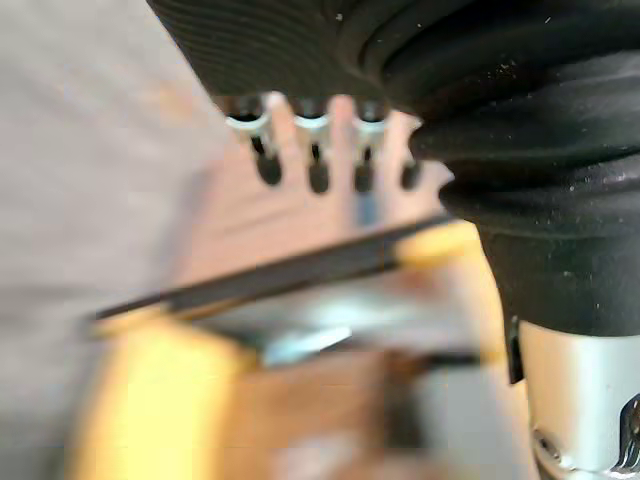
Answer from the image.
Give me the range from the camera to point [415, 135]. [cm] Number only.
7.6
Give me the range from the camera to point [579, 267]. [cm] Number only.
6.1
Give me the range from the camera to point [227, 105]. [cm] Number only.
12.5
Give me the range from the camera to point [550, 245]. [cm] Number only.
6.3
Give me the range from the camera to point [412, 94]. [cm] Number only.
7.1
